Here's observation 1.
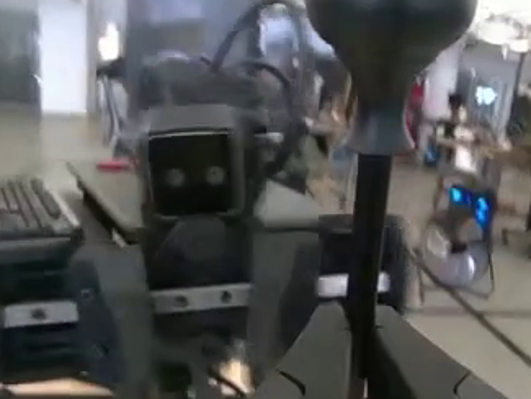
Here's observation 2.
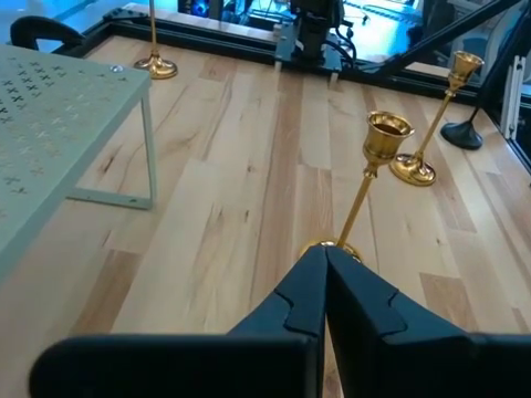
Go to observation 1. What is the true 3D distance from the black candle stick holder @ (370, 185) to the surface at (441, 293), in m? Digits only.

3.60

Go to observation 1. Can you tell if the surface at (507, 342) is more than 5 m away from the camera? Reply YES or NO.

NO.

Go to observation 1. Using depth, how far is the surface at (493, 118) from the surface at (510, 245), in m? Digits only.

1.13

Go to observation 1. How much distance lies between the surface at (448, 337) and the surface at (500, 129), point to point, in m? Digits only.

2.41

